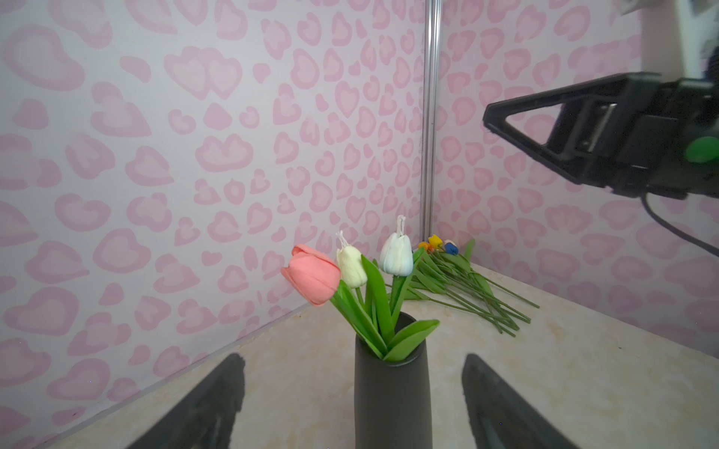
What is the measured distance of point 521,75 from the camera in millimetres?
597

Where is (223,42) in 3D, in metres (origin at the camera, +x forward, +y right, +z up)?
(0.447, -0.224, 0.304)

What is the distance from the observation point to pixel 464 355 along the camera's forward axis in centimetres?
47.2

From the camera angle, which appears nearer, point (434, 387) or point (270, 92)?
point (434, 387)

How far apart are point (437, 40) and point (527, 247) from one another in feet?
1.952

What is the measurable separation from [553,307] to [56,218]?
3.042 ft

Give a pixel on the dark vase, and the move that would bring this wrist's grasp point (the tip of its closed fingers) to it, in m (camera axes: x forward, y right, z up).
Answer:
[392,404], offset (0.143, 0.041, -0.109)

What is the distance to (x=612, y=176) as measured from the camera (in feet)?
0.543

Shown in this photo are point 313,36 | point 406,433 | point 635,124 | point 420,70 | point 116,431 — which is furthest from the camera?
point 420,70

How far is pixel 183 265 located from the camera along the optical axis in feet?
1.572

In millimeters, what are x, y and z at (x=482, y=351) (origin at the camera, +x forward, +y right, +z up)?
(478, 252, -227)

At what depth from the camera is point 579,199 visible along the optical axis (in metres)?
0.573

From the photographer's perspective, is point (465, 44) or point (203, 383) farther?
point (465, 44)

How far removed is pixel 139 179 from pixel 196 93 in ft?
0.542

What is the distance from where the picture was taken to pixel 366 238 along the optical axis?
760mm

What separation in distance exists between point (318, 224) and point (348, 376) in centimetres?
32.8

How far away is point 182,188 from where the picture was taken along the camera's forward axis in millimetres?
454

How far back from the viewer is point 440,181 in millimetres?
838
